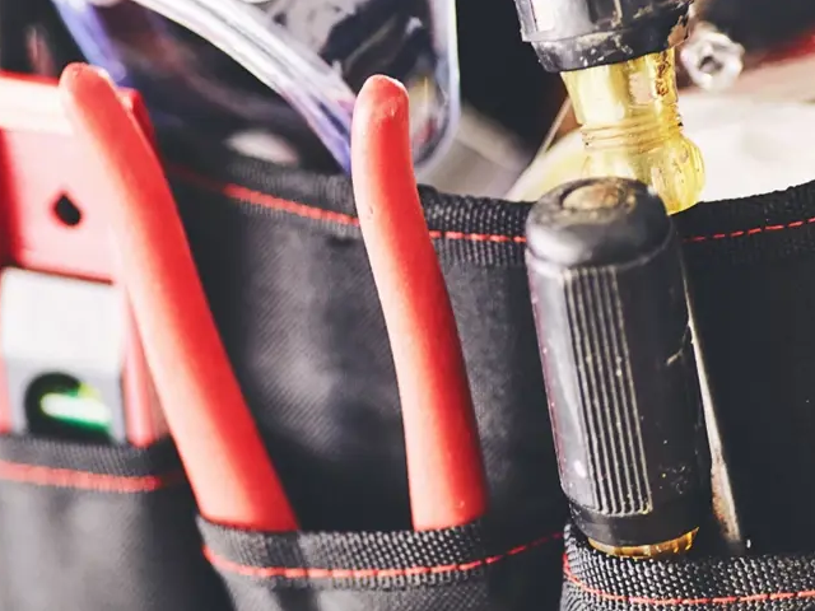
Ranking the screwdriver at 619,365 and the red handled tool at 172,315 by depth, the farther comes out as the red handled tool.
Measured from the camera, the surface at 283,93 is 50.3 cm away.
Given the surface at 806,288 and the surface at 717,126, the farther one from the lens is the surface at 717,126.
From the viewpoint of this photo, the surface at 27,106 is 48.0 cm away.
